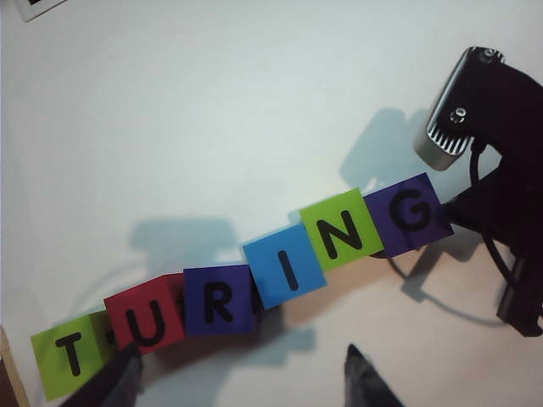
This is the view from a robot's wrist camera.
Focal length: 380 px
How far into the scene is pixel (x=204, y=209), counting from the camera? approximately 0.35 meters
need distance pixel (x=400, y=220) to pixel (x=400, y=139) approximately 0.09 meters
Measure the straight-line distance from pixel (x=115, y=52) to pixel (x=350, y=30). approximately 0.23 meters
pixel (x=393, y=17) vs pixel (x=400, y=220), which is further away pixel (x=393, y=17)
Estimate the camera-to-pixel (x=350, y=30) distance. approximately 0.36 meters
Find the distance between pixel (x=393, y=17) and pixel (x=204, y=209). approximately 0.25 meters
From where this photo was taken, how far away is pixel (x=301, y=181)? approximately 0.35 meters
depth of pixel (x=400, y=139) approximately 0.35 meters
